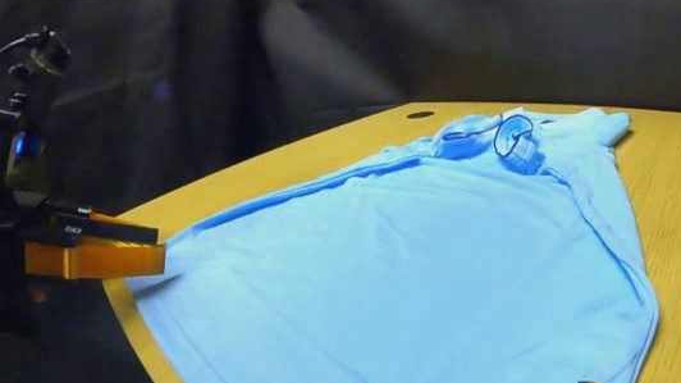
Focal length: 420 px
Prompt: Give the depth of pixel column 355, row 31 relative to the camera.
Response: approximately 91.6 centimetres

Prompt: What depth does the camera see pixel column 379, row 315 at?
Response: approximately 23.6 centimetres

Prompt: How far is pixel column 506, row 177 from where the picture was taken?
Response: approximately 38.1 centimetres

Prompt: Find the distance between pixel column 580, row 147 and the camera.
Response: approximately 39.2 centimetres

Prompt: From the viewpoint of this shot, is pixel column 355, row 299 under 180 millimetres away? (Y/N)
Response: N

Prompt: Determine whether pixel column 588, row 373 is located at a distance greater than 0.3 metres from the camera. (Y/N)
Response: N

